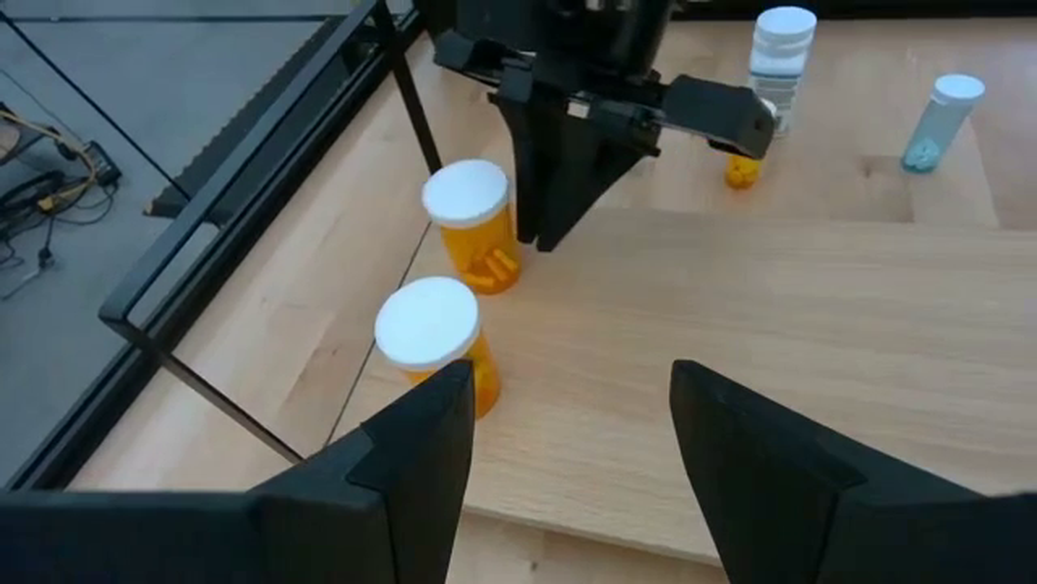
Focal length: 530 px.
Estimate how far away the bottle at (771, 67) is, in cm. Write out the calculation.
True size ≈ 3.7 cm
Edge pixels: (751, 62), (803, 75)
Apparent size = √((803 - 751)² + (75 - 62)²) = 54 px
Depth = focal length × true size / apparent size = 530 × 3.7 / 54 = 36.3 cm
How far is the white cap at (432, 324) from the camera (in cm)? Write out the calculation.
True size ≈ 4.5 cm
Edge pixels: (376, 324), (478, 324)
Apparent size = 478 - 376 = 102 px
Depth = focal length × true size / apparent size = 530 × 4.5 / 102 = 23.4 cm
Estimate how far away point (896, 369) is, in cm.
24.3
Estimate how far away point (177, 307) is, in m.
0.389
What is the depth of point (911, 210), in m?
0.354
